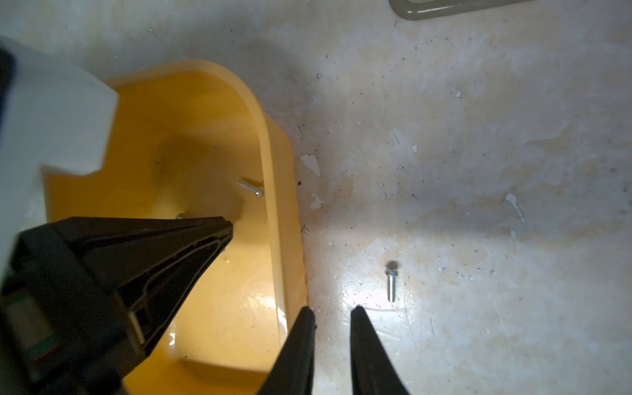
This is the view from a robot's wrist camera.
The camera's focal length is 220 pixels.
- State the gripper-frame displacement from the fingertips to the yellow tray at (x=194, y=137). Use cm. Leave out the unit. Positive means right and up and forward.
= [-11, 4, 13]
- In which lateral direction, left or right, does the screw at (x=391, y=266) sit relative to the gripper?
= right
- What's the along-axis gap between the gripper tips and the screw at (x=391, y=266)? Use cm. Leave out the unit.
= 6
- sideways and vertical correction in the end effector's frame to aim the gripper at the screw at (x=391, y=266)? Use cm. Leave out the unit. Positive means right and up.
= [5, -3]
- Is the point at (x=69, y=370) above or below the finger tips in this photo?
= below
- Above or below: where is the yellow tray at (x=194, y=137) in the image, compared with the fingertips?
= above
